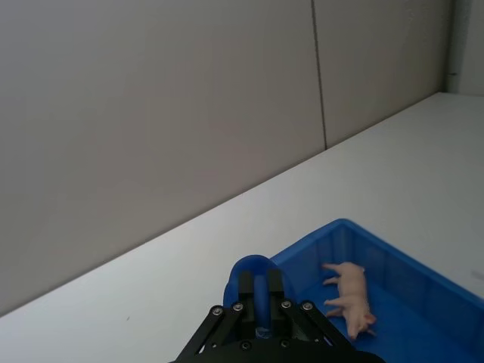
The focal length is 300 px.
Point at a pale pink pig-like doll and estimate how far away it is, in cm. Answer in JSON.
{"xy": [352, 302], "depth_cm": 31.1}
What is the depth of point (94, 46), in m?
0.392
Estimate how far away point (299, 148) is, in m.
0.640
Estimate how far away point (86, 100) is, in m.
0.408
